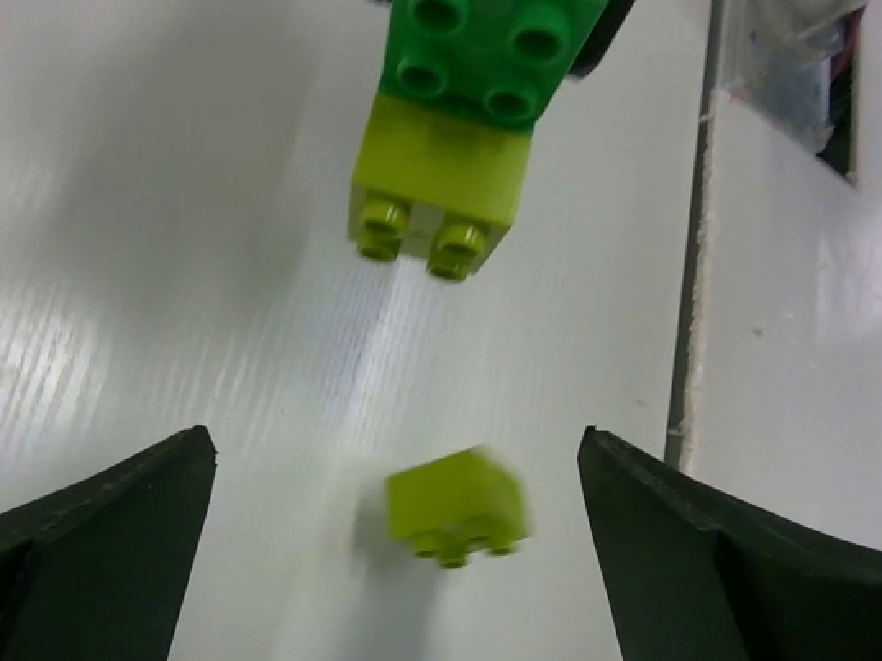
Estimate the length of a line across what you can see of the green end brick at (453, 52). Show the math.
Physical size ≈ 3.2 cm
Endpoints: (386, 52), (577, 52)
Apparent size = 577 - 386 = 191 px
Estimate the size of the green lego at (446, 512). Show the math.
Physical size ≈ 3.9 cm
Endpoints: (391, 527), (520, 493)
Apparent size = √((520 - 391)² + (527 - 493)²) = 133 px
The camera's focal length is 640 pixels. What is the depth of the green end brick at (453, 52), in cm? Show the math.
Distance = focal length × physical size / apparent size = 640 × 3.2 / 191 = 10.7 cm
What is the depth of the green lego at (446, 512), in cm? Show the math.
Distance = focal length × physical size / apparent size = 640 × 3.9 / 133 = 18.8 cm
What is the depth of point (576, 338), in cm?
26.4
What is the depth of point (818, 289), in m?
0.348
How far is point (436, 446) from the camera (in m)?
0.224
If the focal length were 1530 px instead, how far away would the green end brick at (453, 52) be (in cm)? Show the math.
Distance = focal length × physical size / apparent size = 1530 × 3.2 / 191 = 25.6 cm
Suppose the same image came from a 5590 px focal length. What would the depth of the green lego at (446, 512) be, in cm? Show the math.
Distance = focal length × physical size / apparent size = 5590 × 3.9 / 133 = 163.9 cm
